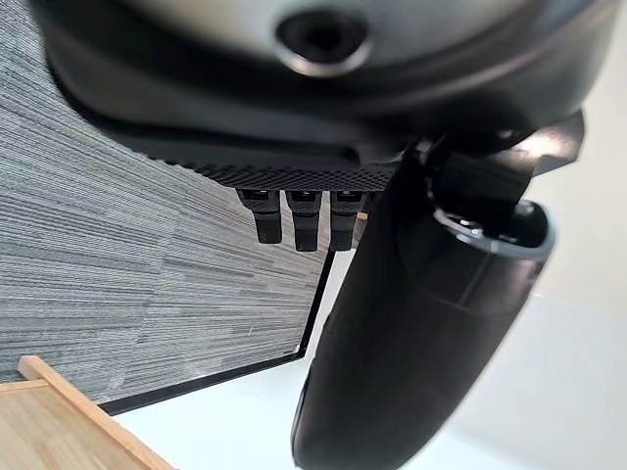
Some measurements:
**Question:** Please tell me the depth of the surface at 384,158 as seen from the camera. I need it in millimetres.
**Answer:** 64 mm

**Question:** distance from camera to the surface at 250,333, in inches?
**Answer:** 41.2 in

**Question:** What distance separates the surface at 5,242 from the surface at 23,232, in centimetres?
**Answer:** 2.8 cm

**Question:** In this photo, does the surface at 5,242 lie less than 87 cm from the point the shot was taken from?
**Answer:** Yes

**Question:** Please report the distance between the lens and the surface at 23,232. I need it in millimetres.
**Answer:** 495 mm

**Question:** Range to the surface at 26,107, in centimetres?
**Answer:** 46.7 cm

